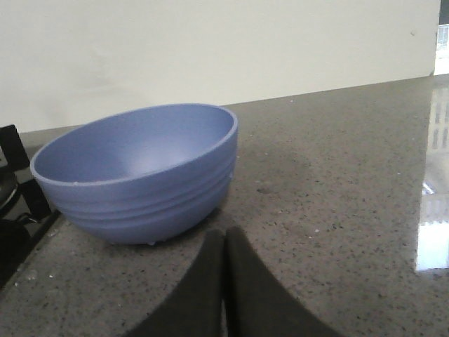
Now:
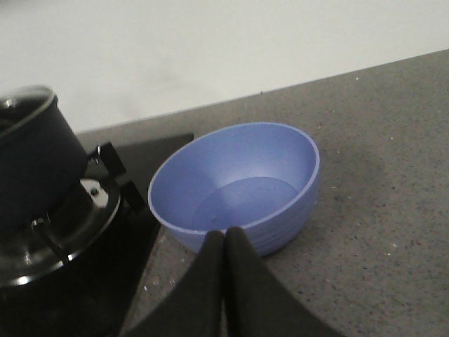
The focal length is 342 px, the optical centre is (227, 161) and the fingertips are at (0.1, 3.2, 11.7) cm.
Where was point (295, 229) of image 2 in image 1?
[200, 200]
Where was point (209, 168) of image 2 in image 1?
[120, 152]
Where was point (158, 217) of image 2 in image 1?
[38, 176]
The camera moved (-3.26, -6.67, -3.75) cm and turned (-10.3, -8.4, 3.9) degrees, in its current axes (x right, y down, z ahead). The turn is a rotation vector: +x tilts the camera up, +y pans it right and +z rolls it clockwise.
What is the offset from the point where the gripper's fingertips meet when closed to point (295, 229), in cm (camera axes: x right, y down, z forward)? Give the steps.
Match in image 1: (200, 200)
Lens distortion: small
With the camera's turn undone = (200, 200) rotated by (10.3, 8.4, -3.9) degrees = (251, 138)
Disparity in y = 138 - 229 = -91 px
Pixels from centre = 138 - 161 = -23 px
Depth = (focal length * move down - pixels from centre * move ahead) / disparity = (342 * (-6.67) - (-23) * (-3.75)) / (-91) = (-2281.14 - 86.25) / (-91) = -2367.39 / (-91) = 26.0 cm
Right of the camera = (x - centre x) * depth / focal length = (295 - 227) * 26.0 / 342 = 5.2 cm
Down from the camera = (y - centre y) * depth / focal length = (229 - 161) * 26.0 / 342 = 5.2 cm
Offset = (right, down, depth) - fingertips = (5.2, 5.2, 26.0) - (0.1, 3.2, 11.7) = (5.1, 2.0, 14.3) cm
Between the fingers? no
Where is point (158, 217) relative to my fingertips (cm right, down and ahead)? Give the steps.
Match in image 1: (38, 176)
Lens distortion: small
With the camera's turn undone = (38, 176) rotated by (10.3, 8.4, -3.9) degrees = (98, 126)
Disparity in y = 126 - 217 = -91 px
Pixels from centre = 126 - 161 = -35 px
Depth = (focal length * move down - pixels from centre * move ahead) / disparity = (342 * (-6.67) - (-35) * (-3.75)) / (-91) = (-2281.14 - 131.25) / (-91) = -2412.39 / (-91) = 26.5 cm
Right of the camera = (x - centre x) * depth / focal length = (158 - 227) * 26.5 / 342 = -5.3 cm
Down from the camera = (y - centre y) * depth / focal length = (217 - 161) * 26.5 / 342 = 4.3 cm
Offset = (right, down, depth) - fingertips = (-5.3, 4.3, 26.5) - (0.1, 3.2, 11.7) = (-5.4, 1.1, 14.8) cm
Between the fingers? no
